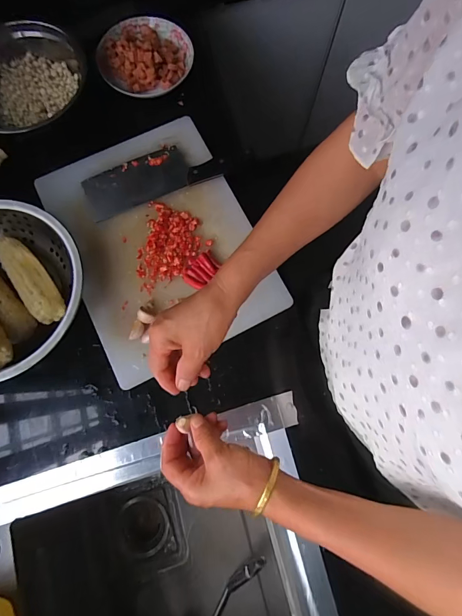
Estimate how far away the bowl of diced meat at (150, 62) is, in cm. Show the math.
Edges: (95, 57), (194, 57)
Real size ≈ 18.4 cm
Size in the image = 194 - 95 = 99 px
Focal length ≈ 350 px
Depth = focal length × real size / size in the image = 350 × 18.4 / 99 = 65.1 cm
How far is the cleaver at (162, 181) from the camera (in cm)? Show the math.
Edges: (92, 211), (226, 160)
Real size ≈ 24.3 cm
Size in the image = √((226 - 92)² + (211 - 160)²) = 143 px
Depth = focal length × real size / size in the image = 350 × 24.3 / 143 = 59.5 cm
